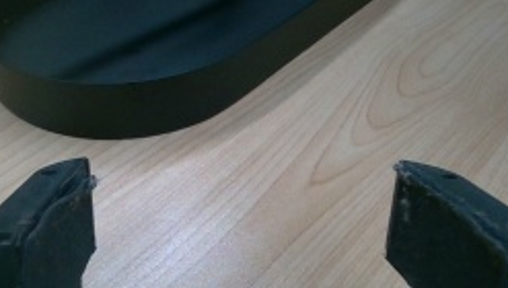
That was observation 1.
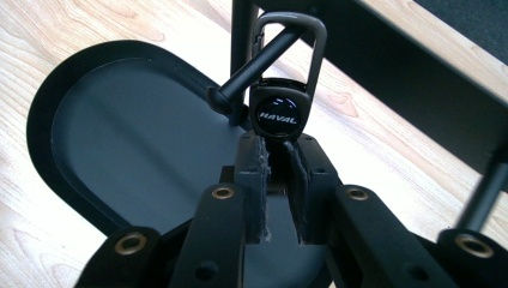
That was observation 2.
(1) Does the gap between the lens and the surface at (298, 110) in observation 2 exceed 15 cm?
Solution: no
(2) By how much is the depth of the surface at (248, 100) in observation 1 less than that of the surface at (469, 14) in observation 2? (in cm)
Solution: 95.0
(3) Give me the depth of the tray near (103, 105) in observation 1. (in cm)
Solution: 17.5
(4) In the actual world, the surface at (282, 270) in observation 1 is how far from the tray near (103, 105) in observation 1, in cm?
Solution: 9.4
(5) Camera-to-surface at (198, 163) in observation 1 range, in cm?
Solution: 18.4
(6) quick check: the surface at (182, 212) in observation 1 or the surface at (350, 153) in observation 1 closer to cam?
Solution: surface at (182, 212) in observation 1
